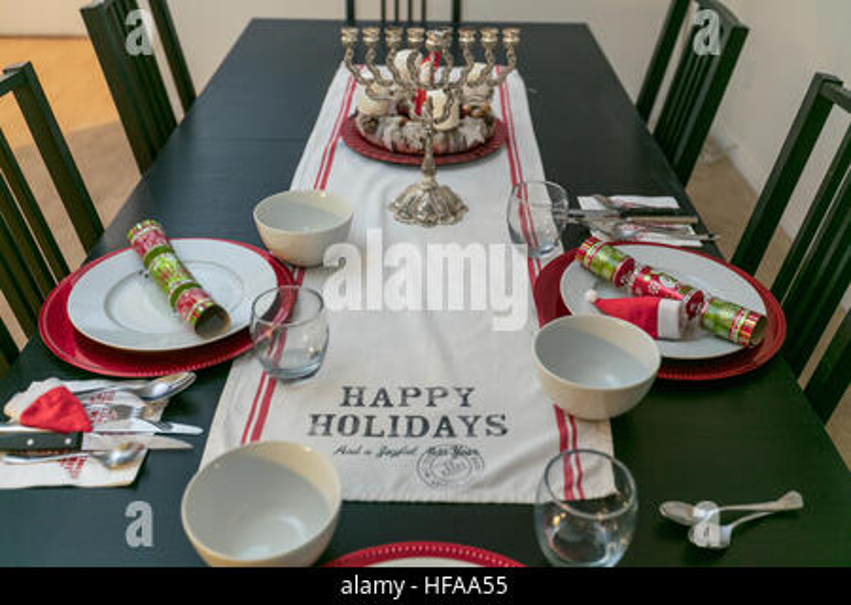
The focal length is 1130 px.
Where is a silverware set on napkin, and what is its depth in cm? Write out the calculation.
Position in the image: (636, 222)
Edge pixels: (555, 212), (717, 235)
Size in the image = sqrt((717 - 555)^2 + (235 - 212)^2) = 164 px
Physical size: about 22.9 cm
Distance = focal length * physical size / size in the image = 1130 * 22.9 / 164 = 157.8 cm
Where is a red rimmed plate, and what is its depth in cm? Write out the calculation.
Position in the image: (133, 360)
Edge pixels: (42, 339), (246, 333)
Size in the image = sqrt((246 - 42)^2 + (339 - 333)^2) = 204 px
Physical size: about 23.5 cm
Distance = focal length * physical size / size in the image = 1130 * 23.5 / 204 = 130.2 cm
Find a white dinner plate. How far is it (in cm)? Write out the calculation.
Position in the image: (148, 309)
Edge pixels: (69, 316), (273, 273)
Size in the image = sqrt((273 - 69)^2 + (316 - 273)^2) = 208 px
Physical size: about 25.4 cm
Distance = focal length * physical size / size in the image = 1130 * 25.4 / 208 = 138.0 cm
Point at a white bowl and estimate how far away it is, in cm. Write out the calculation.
Position in the image: (263, 507)
Edge pixels: (184, 522), (339, 490)
Size in the image = sqrt((339 - 184)^2 + (522 - 490)^2) = 158 px
Physical size: about 15.6 cm
Distance = focal length * physical size / size in the image = 1130 * 15.6 / 158 = 111.6 cm
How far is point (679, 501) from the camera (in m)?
1.15
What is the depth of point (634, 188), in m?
1.68
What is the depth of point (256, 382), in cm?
127.4
